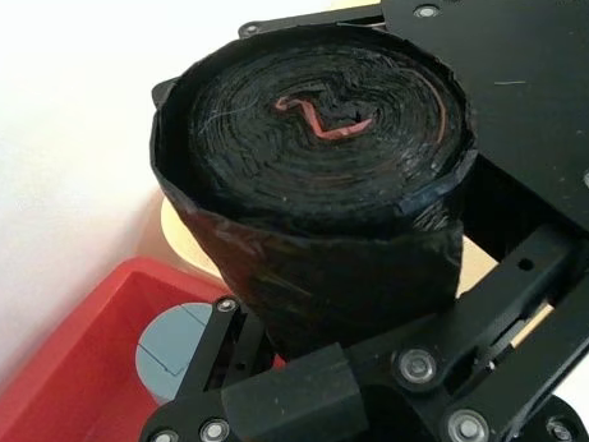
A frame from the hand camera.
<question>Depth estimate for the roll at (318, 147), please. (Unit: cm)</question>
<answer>8.0 centimeters</answer>
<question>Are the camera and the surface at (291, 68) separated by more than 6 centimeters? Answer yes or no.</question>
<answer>Yes</answer>
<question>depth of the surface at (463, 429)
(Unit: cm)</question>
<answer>7.1 centimeters</answer>
